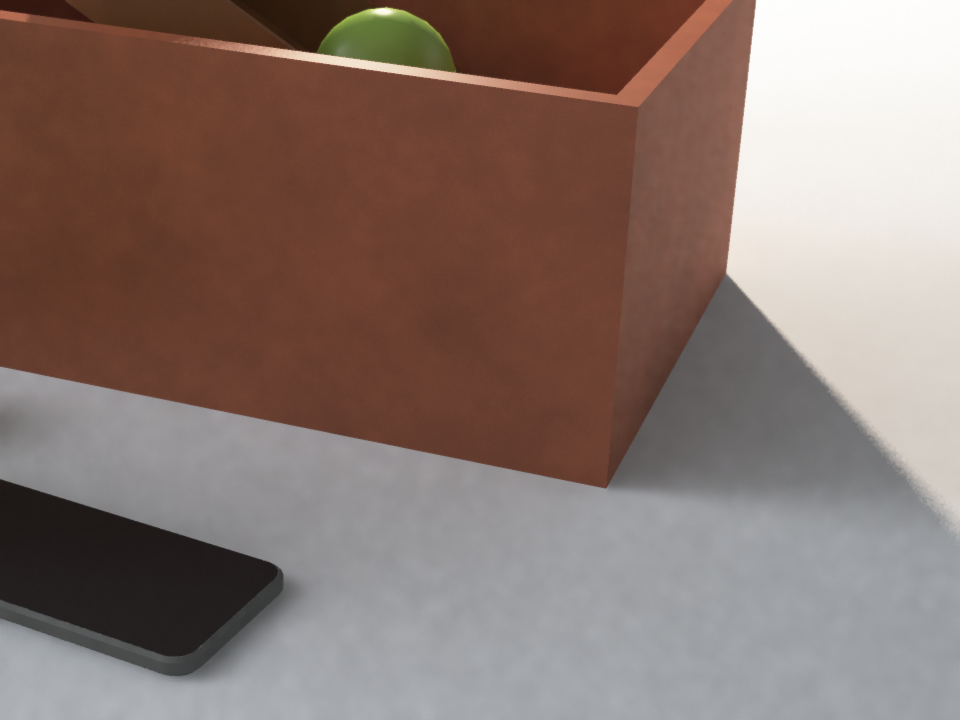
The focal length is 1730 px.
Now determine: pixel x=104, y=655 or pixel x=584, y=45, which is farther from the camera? pixel x=584, y=45
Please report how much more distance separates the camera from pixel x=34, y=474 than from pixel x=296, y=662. 11.3cm
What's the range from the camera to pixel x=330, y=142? 72.0cm
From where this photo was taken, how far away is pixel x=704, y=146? 82.8cm
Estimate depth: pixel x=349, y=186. 72.5cm
